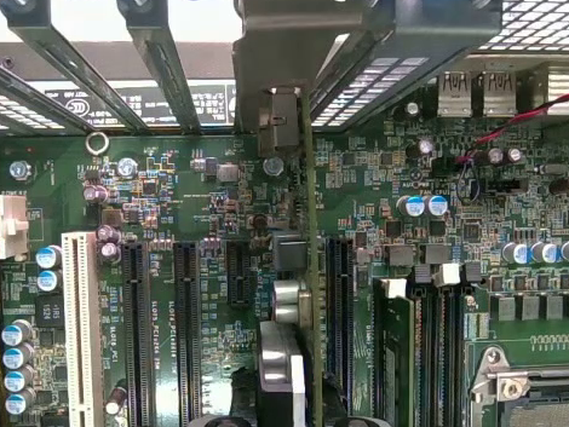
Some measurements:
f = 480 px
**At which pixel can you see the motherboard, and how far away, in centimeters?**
<199, 208>, 19.1 cm

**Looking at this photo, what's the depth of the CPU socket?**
20.6 cm

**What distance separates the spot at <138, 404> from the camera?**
18.5 cm

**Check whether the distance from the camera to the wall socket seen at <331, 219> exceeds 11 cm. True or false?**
not in view

